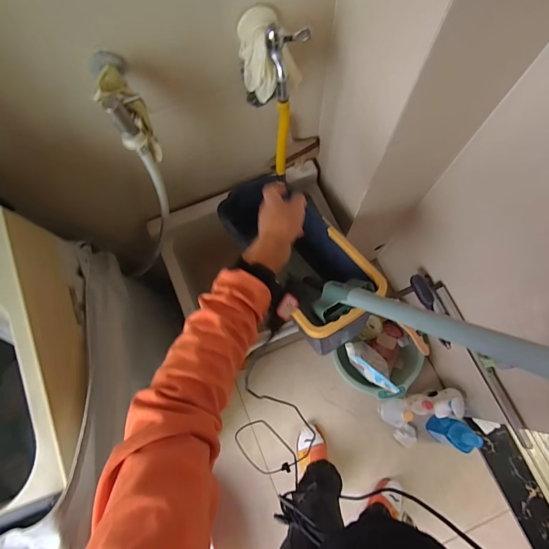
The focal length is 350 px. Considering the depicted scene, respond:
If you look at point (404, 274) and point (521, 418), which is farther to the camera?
point (404, 274)

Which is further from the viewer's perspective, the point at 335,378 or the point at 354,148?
the point at 335,378

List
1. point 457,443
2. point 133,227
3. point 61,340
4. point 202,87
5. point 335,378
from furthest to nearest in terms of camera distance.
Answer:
point 335,378 > point 457,443 > point 133,227 > point 202,87 > point 61,340

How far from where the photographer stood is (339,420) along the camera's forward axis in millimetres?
1238

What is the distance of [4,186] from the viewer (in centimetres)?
61.5

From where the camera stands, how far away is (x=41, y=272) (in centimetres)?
55.9

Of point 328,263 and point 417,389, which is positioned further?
point 417,389

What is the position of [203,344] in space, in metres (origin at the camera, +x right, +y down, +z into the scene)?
(-0.069, 0.067, 0.341)

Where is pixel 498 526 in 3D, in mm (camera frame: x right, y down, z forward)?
(719, 809, 1137)

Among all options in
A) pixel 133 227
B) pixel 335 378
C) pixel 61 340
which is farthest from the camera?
pixel 335 378

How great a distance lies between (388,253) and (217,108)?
0.758m

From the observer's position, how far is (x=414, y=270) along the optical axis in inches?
44.56

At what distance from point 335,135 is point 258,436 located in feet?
3.306

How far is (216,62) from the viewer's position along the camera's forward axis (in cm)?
82.2

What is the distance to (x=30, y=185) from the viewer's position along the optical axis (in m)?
0.664

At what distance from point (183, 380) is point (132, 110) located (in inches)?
16.10

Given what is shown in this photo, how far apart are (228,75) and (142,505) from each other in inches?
34.38

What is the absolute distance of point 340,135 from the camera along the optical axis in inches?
29.73

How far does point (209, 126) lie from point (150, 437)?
0.780m

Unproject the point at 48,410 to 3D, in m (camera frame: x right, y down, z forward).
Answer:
(-0.303, 0.183, 0.475)

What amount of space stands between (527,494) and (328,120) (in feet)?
4.346

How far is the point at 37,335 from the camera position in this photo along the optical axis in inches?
19.49

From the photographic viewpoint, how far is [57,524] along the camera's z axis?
1.359 ft
